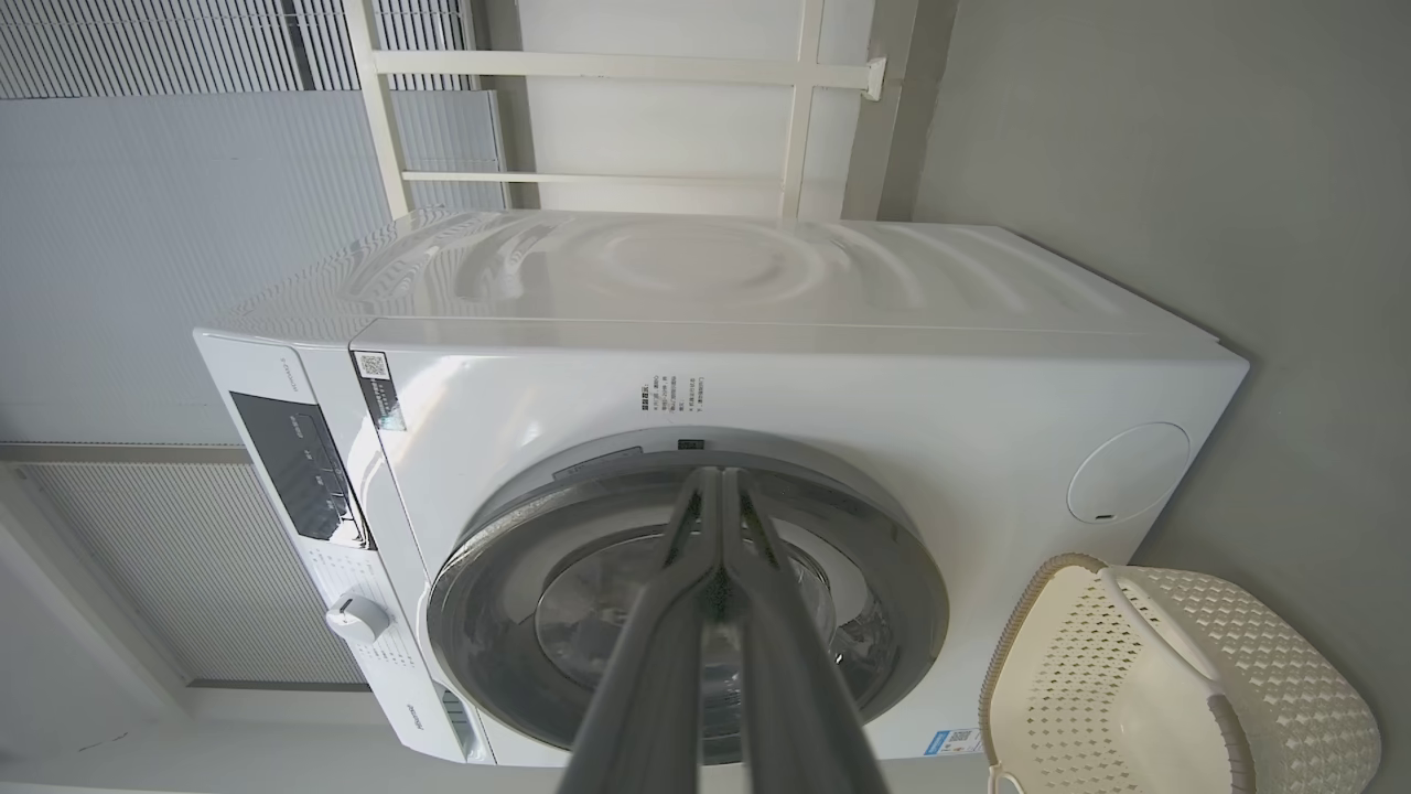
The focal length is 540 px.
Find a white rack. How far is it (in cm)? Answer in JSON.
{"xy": [800, 73], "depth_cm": 94.2}
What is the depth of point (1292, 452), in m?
0.364
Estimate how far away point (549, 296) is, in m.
0.429
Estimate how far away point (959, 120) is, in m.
0.812
